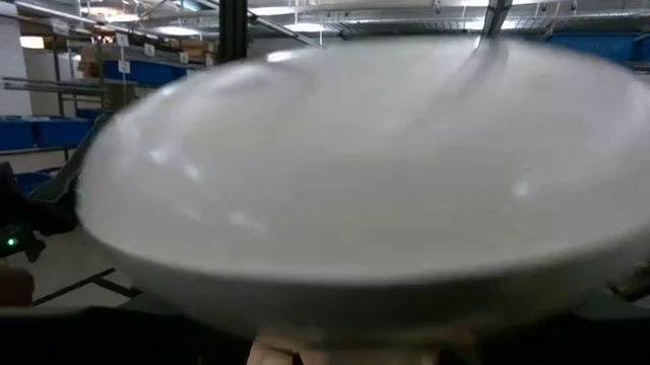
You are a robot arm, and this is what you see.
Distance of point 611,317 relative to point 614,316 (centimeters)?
0.1 cm.
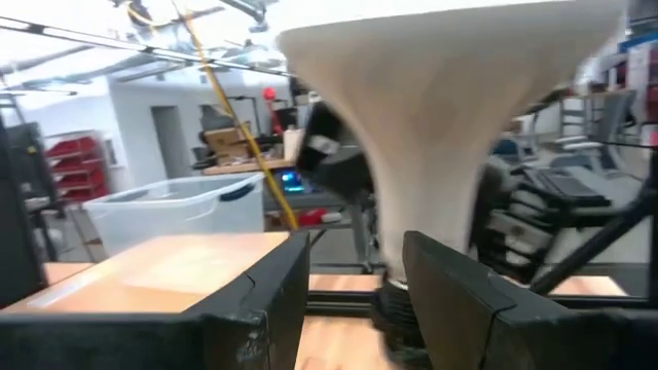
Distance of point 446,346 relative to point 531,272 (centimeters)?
17.5 cm.
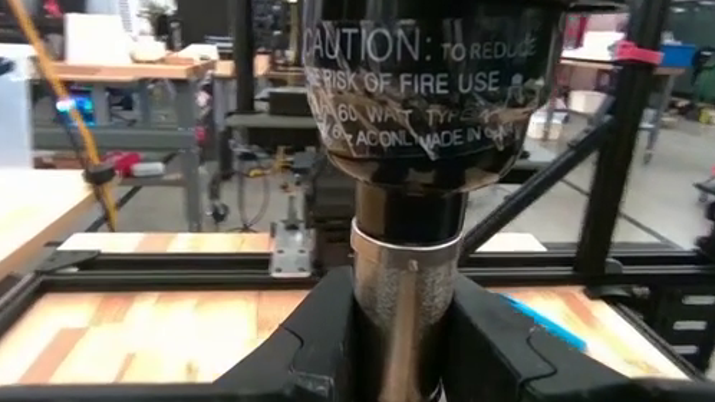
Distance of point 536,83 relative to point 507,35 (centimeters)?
1.0 cm.
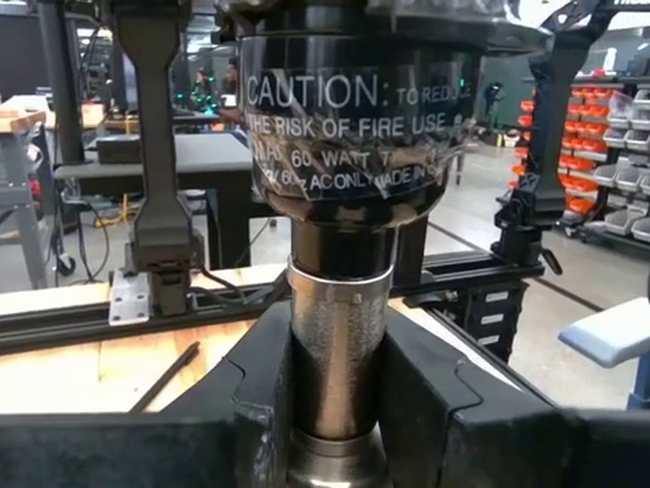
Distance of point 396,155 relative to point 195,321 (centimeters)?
49.6 cm.
